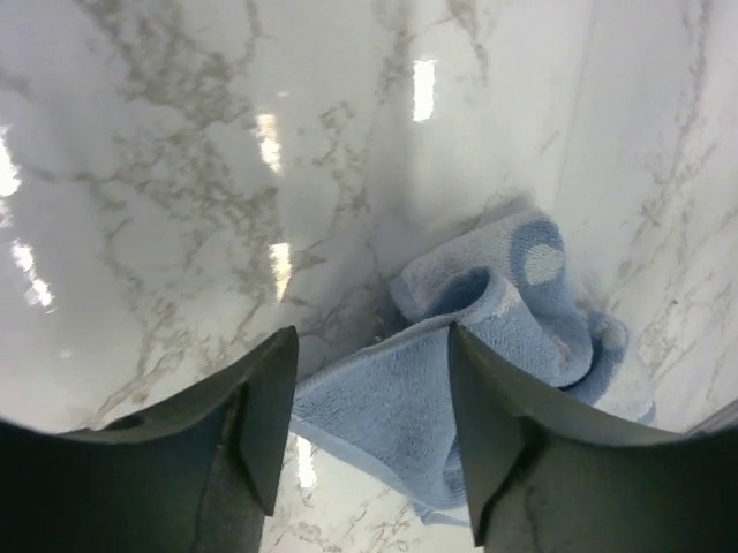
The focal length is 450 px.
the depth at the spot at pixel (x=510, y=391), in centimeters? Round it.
9
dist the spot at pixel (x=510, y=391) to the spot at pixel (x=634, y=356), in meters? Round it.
0.28
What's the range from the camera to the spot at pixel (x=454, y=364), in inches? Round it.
5
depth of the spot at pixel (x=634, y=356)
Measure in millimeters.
321
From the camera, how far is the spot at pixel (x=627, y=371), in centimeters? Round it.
31
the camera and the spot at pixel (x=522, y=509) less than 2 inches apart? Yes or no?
no
